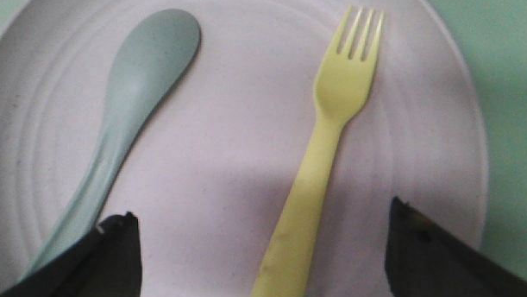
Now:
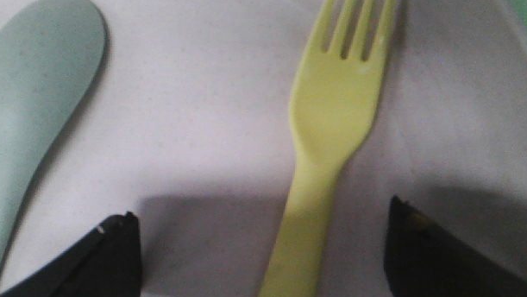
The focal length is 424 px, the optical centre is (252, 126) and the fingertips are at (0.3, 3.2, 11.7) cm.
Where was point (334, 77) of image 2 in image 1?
[343, 69]
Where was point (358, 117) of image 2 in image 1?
[358, 92]
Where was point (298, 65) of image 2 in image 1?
[321, 60]
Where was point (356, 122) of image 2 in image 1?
[356, 96]
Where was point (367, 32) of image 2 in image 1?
[365, 44]
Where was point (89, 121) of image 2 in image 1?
[184, 87]
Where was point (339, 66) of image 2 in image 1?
[347, 63]
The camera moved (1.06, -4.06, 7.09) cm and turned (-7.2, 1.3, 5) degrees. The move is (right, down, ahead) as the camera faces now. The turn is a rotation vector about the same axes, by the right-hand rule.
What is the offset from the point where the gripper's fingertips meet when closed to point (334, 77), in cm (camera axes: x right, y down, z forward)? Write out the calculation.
In image 1: (343, 69)
Lens distortion: small
Without the rotation = (343, 69) rotated by (7.2, -1.3, -5) degrees = (327, 6)
Shift in y = 6 - 77 = -71 px
Pixels from centre = 6 - 126 = -120 px
Depth = (focal length · move down - pixels from centre · move ahead) / shift = (424 · (-4.06) - (-120) · 7.09) / (-71) = (-1721.44 - (-850.8)) / (-71) = -870.64 / (-71) = 12.3 cm
Right of the camera = (x - centre x) · depth / focal length = (334 - 252) · 12.3 / 424 = 2.4 cm
Down from the camera = (y - centre y) · depth / focal length = (77 - 126) · 12.3 / 424 = -1.4 cm
From the fingertips = (right, down, depth) - fingertips = (2.4, -1.4, 12.3) - (0.3, 3.2, 11.7) = (2.1, -4.6, 0.6) cm
Is that point where the fingertips would close? no
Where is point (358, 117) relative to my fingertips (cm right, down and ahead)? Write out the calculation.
In image 1: (358, 92)
Lens distortion: small
Without the rotation = (358, 92) rotated by (7.2, -1.3, -5) degrees = (344, 29)
Shift in y = 29 - 117 = -88 px
Pixels from centre = 29 - 126 = -97 px
Depth = (focal length · move down - pixels from centre · move ahead) / shift = (424 · (-4.06) - (-97) · 7.09) / (-88) = (-1721.44 - (-687.73)) / (-88) = -1033.71 / (-88) = 11.7 cm
Right of the camera = (x - centre x) · depth / focal length = (358 - 252) · 11.7 / 424 = 2.9 cm
Down from the camera = (y - centre y) · depth / focal length = (117 - 126) · 11.7 / 424 = -0.2 cm
From the fingertips = (right, down, depth) - fingertips = (2.9, -0.2, 11.7) - (0.3, 3.2, 11.7) = (2.6, -3.4, 0.0) cm
Is that point where the fingertips would close? no
